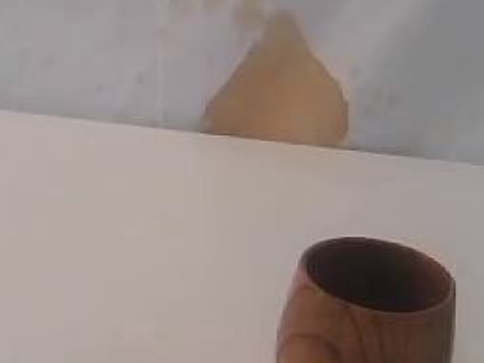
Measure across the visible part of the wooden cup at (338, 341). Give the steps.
Actual span ≈ 5.8 cm
Edge pixels: (278, 333), (448, 357)
Span in pixels = √((448 − 278)² + (357 − 333)²) = 172 px
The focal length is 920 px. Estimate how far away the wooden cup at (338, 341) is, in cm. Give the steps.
Distance = focal length × actual span / span in pixels = 920 × 5.8 / 172 = 31.0 cm
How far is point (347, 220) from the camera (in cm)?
51.7
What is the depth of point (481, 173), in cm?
58.8
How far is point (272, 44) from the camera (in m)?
0.59
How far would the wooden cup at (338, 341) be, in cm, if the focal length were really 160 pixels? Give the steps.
Distance = focal length × actual span / span in pixels = 160 × 5.8 / 172 = 5.4 cm
